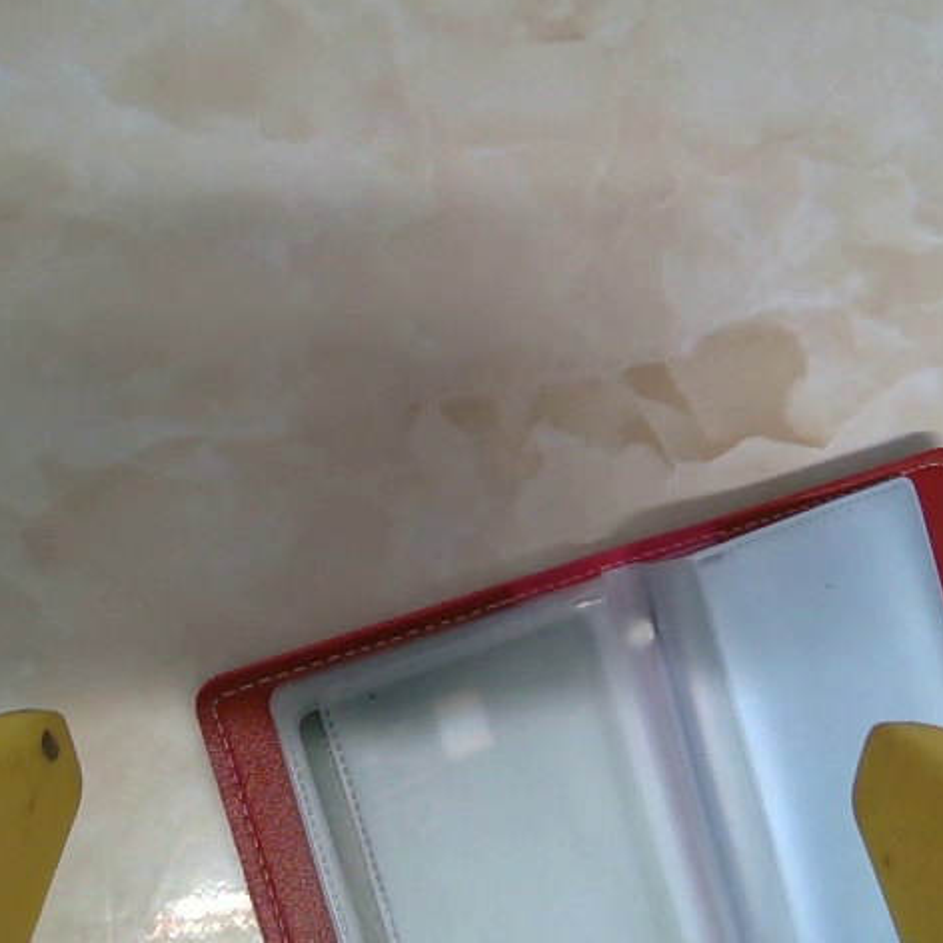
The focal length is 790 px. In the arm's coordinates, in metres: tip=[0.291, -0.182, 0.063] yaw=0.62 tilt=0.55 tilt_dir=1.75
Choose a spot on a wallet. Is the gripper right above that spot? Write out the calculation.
Wallet: at (776, 642)
Going straight down, the gripper lands at: (398, 670)
Error right in the image ≈ 0.074 m
Error up in the image ≈ 0.002 m
Image right, in the arm's axes = (cos(yaw), sin(yaw)) = (cos(0.62), sin(0.62)) = (0.814, 0.581)
Image up, in the arm's axes = (-sin(yaw), cos(yaw)) = (-0.581, 0.814)
Move = error right × image right + error up × image up = 0.074 × (0.814, 0.581) + 0.002 × (-0.581, 0.814) = (0.059, 0.045) m
Goal = tip + move = (0.291, -0.182) + (0.059, 0.045) = (0.350, -0.137) m
Distance to move = √(0.059² + 0.045²) = 0.074 m
Lined up (within 0.02 m)? 0.074 ≥ 0.02, so no
